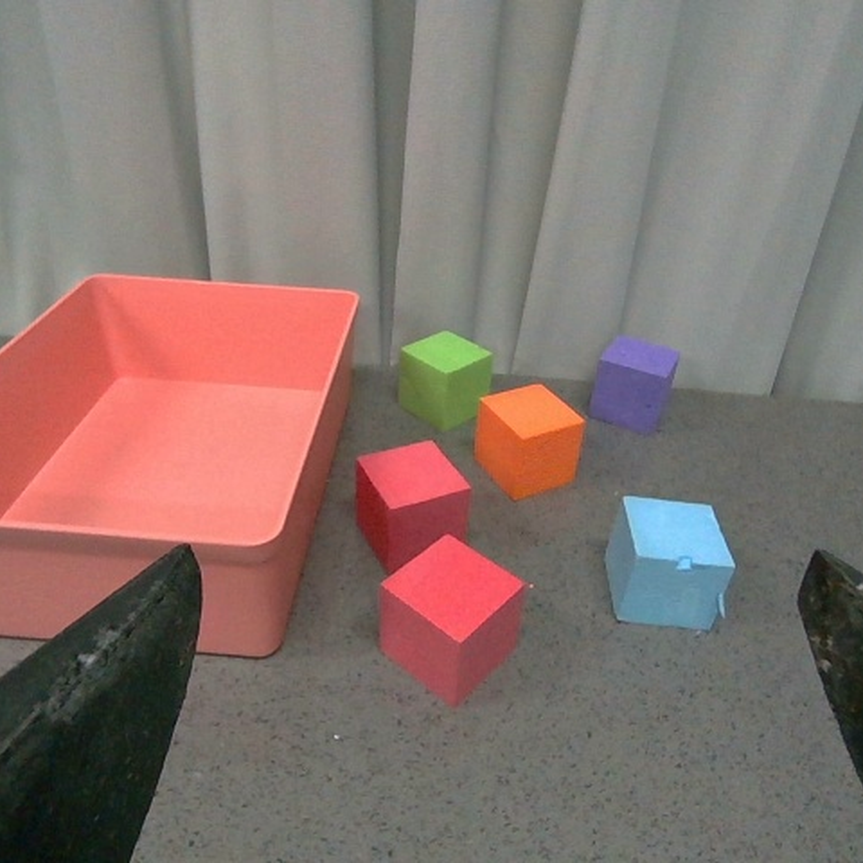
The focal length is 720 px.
How broad is the blue block at (667, 552)?
Options: 2.0 inches | 8.8 inches | 5.4 inches | 3.3 inches
Answer:
3.3 inches
what depth is the blue block at (667, 552) at
Options: 33.4 inches | 65.4 inches | 17.1 inches
Answer:
17.1 inches
